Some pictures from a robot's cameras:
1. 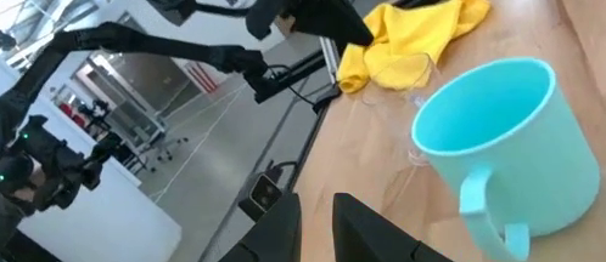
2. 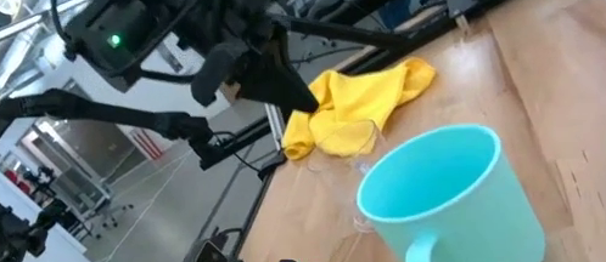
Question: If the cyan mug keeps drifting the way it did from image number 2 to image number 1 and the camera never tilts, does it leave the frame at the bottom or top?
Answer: Top

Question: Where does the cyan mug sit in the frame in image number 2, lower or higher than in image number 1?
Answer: Lower

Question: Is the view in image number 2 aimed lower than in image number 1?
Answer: No

